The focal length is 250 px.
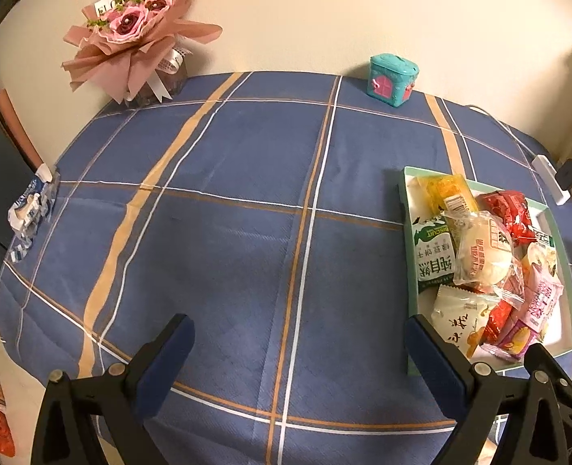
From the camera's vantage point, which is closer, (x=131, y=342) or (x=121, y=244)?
(x=131, y=342)

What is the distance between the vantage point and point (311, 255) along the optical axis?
0.241 meters

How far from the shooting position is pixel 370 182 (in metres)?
0.287

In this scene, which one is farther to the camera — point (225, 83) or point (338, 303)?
point (225, 83)

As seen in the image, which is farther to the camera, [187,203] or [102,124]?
[102,124]

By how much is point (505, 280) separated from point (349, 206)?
181 mm

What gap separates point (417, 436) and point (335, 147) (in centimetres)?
34.9

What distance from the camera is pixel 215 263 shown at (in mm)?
241

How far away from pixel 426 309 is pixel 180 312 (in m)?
0.236

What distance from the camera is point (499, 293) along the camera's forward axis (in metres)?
0.141

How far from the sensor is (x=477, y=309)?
15.1cm

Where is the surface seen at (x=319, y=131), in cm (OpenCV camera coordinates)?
(4.7, -14.9, 34.1)

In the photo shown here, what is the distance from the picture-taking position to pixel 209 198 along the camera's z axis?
0.937ft

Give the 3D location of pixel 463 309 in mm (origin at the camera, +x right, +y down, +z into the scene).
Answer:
(141, 60, 154)

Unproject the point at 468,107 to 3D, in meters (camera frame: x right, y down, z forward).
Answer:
(0.418, -0.300, 0.410)

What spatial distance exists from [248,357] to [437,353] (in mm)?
163

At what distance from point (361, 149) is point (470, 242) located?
0.204 meters

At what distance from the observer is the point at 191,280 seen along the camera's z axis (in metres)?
0.233

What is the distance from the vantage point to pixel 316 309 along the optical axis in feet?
0.698

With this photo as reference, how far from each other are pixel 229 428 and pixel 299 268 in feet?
0.536

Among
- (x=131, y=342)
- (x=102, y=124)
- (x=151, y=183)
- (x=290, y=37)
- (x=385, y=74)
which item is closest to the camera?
(x=131, y=342)

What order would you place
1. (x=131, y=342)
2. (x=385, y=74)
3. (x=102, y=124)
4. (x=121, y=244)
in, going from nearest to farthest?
(x=131, y=342)
(x=121, y=244)
(x=385, y=74)
(x=102, y=124)

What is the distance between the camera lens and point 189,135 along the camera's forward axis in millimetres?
358
